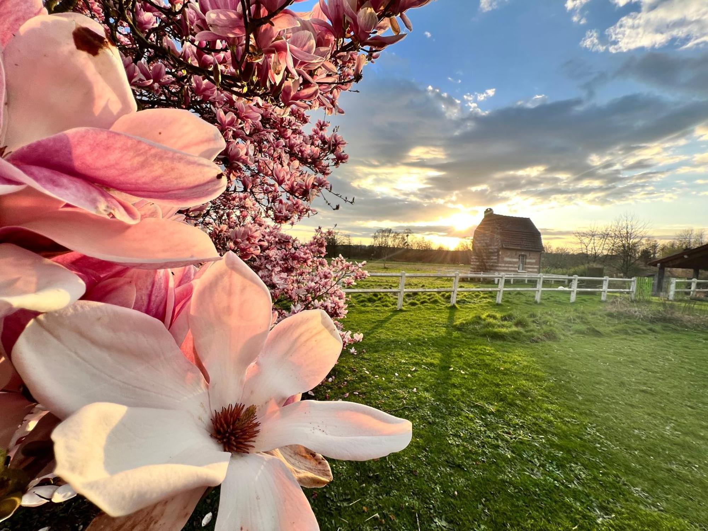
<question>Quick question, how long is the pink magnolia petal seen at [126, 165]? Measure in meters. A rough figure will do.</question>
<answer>It's about 0.08 m long.</answer>
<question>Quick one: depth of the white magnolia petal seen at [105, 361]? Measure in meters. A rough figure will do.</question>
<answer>I'd estimate 0.16 m.</answer>
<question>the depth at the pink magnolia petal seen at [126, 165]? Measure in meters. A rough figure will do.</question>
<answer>The depth is 0.16 m.</answer>
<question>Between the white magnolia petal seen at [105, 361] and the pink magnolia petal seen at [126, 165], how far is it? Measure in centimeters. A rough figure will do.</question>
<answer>Roughly 8 cm.</answer>
